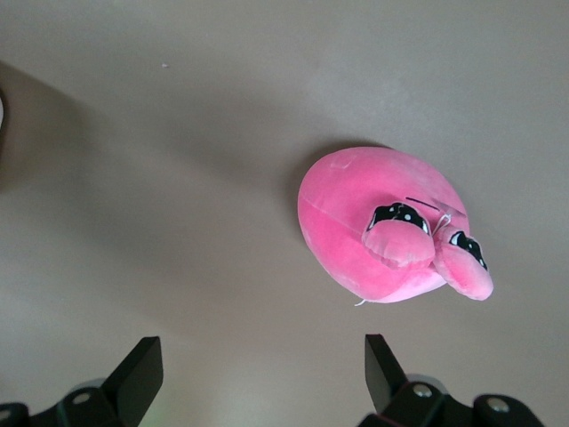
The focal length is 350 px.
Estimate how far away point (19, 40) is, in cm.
39.9
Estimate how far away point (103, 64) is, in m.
0.402
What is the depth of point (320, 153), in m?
0.422
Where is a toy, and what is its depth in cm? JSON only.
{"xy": [384, 220], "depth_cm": 26.1}
